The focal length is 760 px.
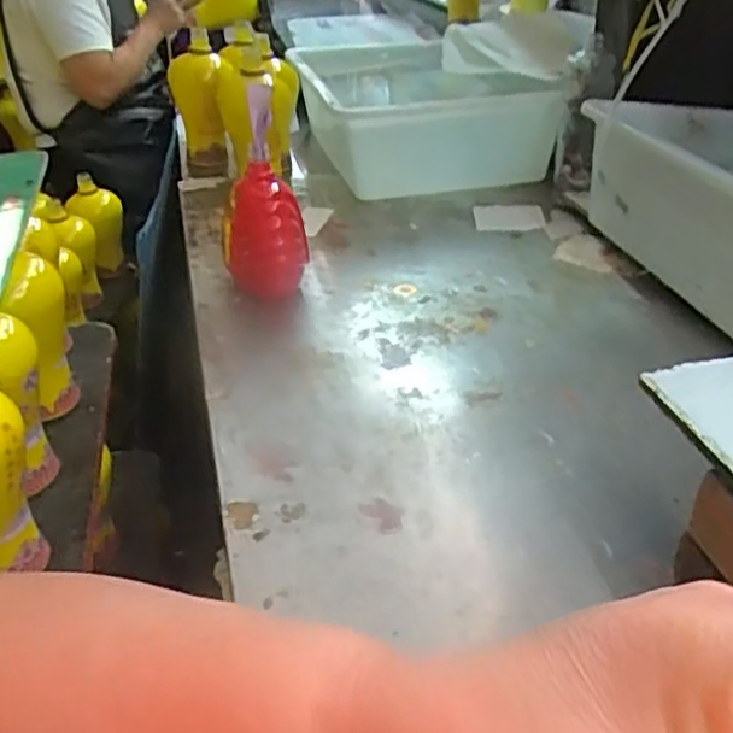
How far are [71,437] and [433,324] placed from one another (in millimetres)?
418

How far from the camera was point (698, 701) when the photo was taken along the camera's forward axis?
0.467ft

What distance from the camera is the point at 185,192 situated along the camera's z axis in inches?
48.64

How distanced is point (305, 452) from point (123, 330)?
1.10 metres

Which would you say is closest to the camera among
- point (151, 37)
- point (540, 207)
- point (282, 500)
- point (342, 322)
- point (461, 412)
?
point (282, 500)

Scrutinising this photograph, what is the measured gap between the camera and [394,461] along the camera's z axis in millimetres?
657

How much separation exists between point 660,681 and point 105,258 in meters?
1.61

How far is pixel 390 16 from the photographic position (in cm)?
176.8

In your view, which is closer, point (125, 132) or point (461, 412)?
point (461, 412)

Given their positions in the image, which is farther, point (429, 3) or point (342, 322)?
point (429, 3)

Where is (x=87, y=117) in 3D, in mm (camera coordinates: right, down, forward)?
(-579, -518, 1613)

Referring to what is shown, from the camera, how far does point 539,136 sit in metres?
1.15

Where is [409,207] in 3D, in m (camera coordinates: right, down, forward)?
(0.067, -0.247, 1.188)

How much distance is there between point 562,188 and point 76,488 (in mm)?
826

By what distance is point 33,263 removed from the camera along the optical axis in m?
0.77

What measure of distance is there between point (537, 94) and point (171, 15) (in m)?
0.81

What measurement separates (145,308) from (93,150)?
1.245 feet

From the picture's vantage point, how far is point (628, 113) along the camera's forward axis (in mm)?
938

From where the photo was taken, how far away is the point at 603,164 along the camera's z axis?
3.052 ft

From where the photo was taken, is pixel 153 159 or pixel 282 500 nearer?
pixel 282 500

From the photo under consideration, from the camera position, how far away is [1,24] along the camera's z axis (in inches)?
61.81

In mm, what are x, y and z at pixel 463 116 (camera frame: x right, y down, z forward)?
(142, -365, 1108)

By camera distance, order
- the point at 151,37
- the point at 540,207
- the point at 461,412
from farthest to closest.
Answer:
1. the point at 151,37
2. the point at 540,207
3. the point at 461,412
